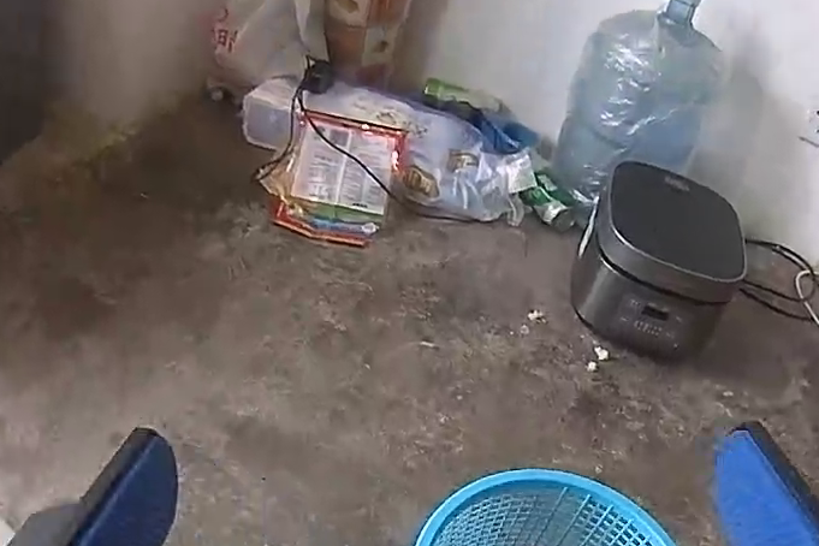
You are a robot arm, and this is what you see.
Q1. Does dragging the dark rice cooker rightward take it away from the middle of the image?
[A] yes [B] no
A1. [A] yes

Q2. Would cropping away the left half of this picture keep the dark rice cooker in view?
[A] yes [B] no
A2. [A] yes

